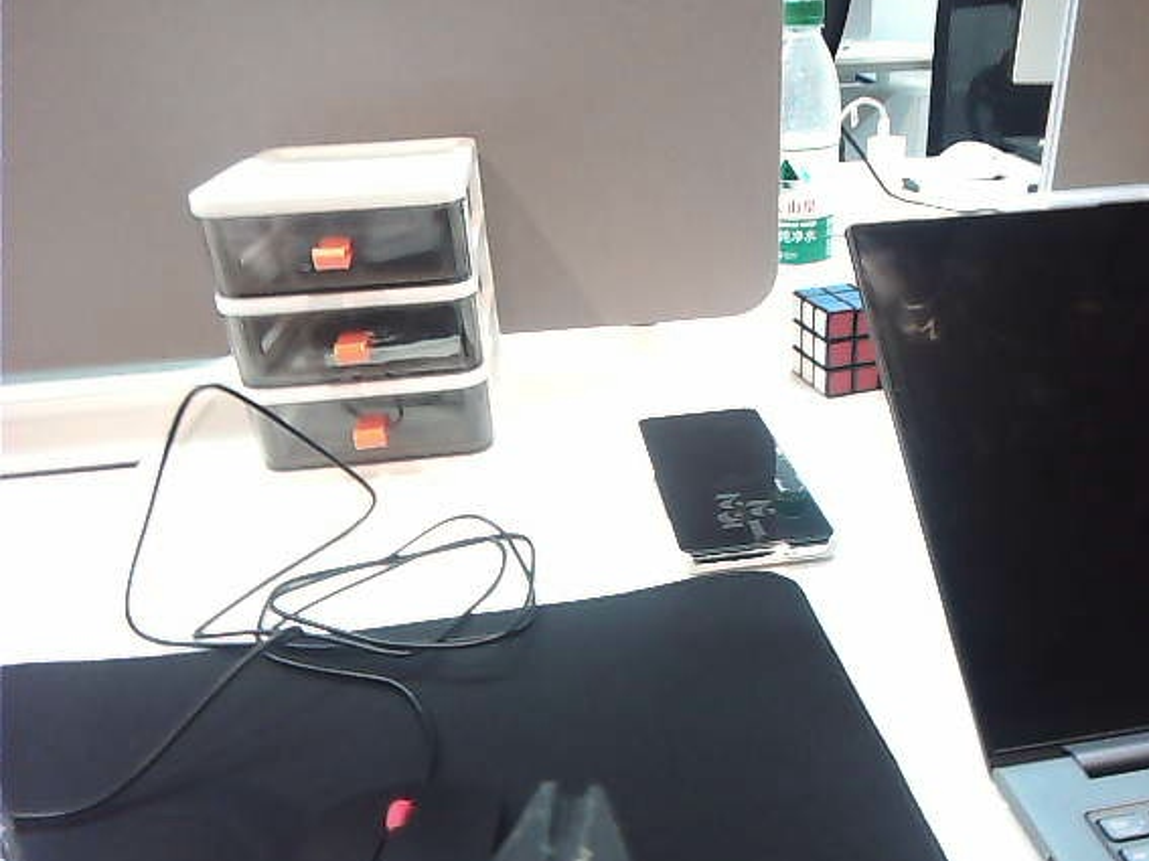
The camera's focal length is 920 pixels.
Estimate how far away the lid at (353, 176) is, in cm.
46.3
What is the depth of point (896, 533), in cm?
43.9
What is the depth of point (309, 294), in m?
0.474
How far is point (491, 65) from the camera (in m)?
0.581
